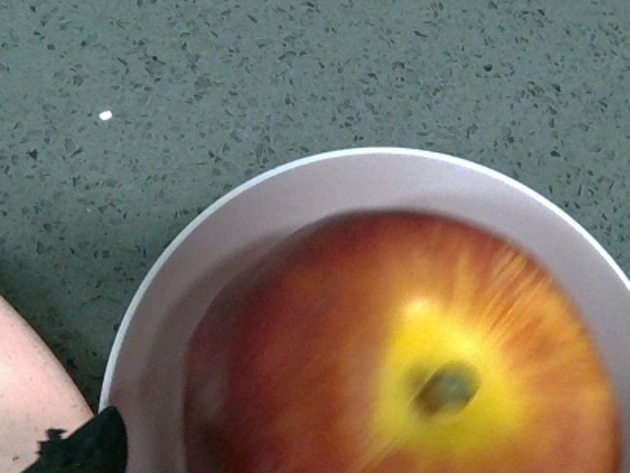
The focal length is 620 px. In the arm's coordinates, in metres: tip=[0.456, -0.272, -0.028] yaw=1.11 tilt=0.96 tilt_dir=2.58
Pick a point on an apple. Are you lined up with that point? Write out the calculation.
Apple: at (402, 436)
Spot straight below the gripper: (382, 430)
Offset right in the picture ≈ 0.000 m
Offset up in the picture ≈ -0.004 m
Picture right, in the arm's axes = (cos(yaw), sin(yaw)) = (cos(1.11), sin(1.11)) = (0.445, 0.896)
Picture up, in the arm's axes = (-sin(yaw), cos(yaw)) = (-0.896, 0.445)
Move = offset right · picture right + offset up · picture up = 0.000 · (0.445, 0.896) + (-0.004) · (-0.896, 0.445) = (0.004, -0.002) m
Target = tip + move = (0.456, -0.272) + (0.004, -0.002) = (0.460, -0.274) m
Distance to move = √(0.004² + (-0.002)²) = 0.004 m
Lined up (within 0.02 m)? 0.004 < 0.02, so yes
